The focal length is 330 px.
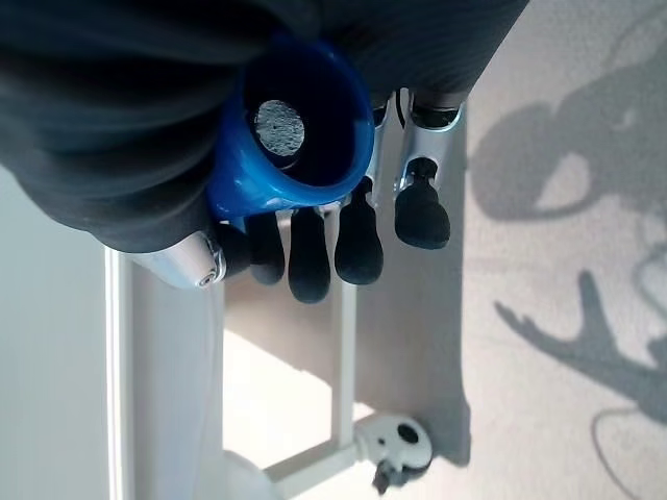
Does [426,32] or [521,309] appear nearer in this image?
[426,32]

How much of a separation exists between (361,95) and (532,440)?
1.925 feet

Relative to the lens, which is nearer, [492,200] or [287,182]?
[287,182]

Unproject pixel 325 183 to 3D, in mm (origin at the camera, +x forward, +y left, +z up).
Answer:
(78, -2, 20)

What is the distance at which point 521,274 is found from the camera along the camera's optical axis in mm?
480

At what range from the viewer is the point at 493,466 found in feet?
1.698

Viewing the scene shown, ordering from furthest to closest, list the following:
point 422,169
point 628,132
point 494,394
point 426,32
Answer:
point 494,394 > point 628,132 > point 422,169 > point 426,32

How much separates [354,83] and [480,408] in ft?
1.908

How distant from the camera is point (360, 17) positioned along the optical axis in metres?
0.065

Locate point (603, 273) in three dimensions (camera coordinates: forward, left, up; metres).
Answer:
(0.423, -0.368, -0.009)

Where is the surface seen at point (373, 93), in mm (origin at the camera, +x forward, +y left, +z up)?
(94, -16, 49)

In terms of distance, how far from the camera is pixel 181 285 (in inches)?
3.57

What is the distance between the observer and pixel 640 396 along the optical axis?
1.313ft

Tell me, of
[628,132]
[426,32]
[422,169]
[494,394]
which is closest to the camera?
[426,32]

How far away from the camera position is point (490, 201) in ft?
1.632

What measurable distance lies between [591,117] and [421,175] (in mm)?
447

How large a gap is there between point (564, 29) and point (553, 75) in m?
0.054

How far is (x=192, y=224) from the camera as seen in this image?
2.84 inches

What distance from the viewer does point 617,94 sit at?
39.3cm

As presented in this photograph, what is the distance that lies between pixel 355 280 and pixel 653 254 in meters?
0.484

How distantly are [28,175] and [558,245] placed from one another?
1.798 feet

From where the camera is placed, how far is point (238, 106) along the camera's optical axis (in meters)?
0.061

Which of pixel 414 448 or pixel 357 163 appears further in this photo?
pixel 414 448
